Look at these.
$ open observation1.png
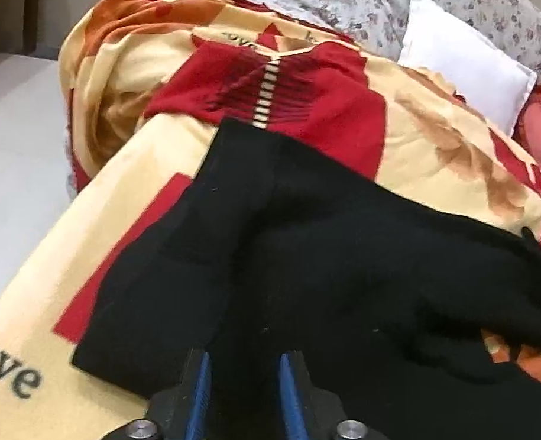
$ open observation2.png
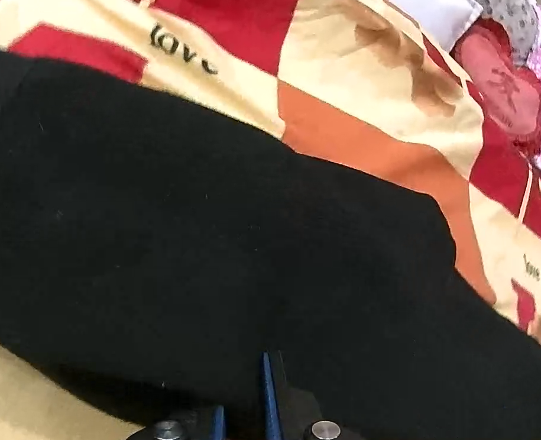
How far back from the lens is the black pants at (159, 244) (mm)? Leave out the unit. 132
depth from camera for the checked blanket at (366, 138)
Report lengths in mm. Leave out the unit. 295
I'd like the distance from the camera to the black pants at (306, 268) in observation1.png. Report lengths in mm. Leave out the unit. 235
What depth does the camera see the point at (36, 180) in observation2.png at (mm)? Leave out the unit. 117
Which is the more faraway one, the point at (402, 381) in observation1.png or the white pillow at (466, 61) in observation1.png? white pillow at (466, 61) in observation1.png
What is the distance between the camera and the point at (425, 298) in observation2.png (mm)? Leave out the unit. 210
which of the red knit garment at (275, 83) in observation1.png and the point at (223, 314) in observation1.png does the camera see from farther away red knit garment at (275, 83) in observation1.png
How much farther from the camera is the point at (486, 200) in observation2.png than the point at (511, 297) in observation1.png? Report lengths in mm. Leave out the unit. 123
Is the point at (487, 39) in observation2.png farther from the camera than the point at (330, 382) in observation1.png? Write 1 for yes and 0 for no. 1
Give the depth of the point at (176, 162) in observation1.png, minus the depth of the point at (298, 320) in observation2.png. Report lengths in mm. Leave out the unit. 137
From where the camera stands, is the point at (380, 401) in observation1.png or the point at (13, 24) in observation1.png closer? point at (380, 401) in observation1.png
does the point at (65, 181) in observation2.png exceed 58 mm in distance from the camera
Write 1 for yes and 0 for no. 1
